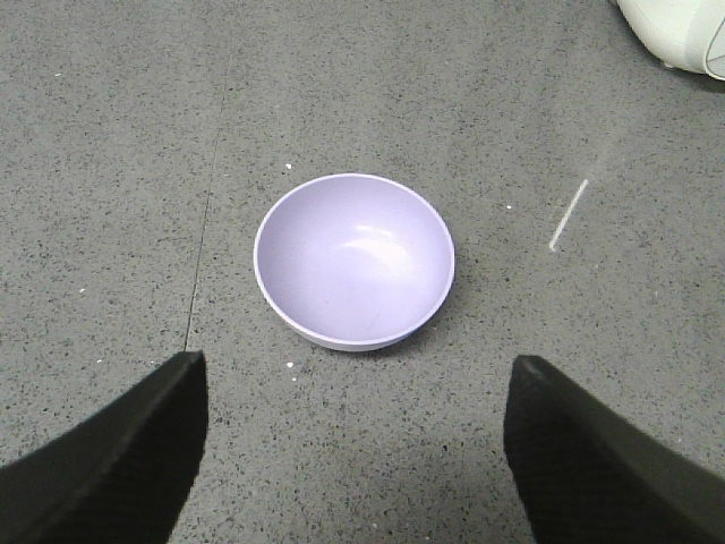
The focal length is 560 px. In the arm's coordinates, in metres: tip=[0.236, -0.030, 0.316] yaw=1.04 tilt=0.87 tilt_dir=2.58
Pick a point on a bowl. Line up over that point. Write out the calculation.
Bowl: pixel (354, 258)
Spot straight below the gripper: (336, 503)
Offset right in the picture ~ 0.009 m
Offset up in the picture ~ 0.165 m
Picture right, in the arm's axes = (cos(yaw), sin(yaw)) = (cos(1.04), sin(1.04)) = (0.506, 0.862)
Picture up, in the arm's axes = (-sin(yaw), cos(yaw)) = (-0.862, 0.506)
Move = offset right * picture right + offset up * picture up = 0.009 * (0.506, 0.862) + 0.165 * (-0.862, 0.506) = (-0.138, 0.091) m
Target = tip + move = (0.236, -0.030) + (-0.138, 0.091) = (0.098, 0.061) m
Distance to move = sqrt((-0.138)**2 + 0.091**2) = 0.165 m
Lined up before moving (within 0.02 m)? 0.165 >= 0.02, so no
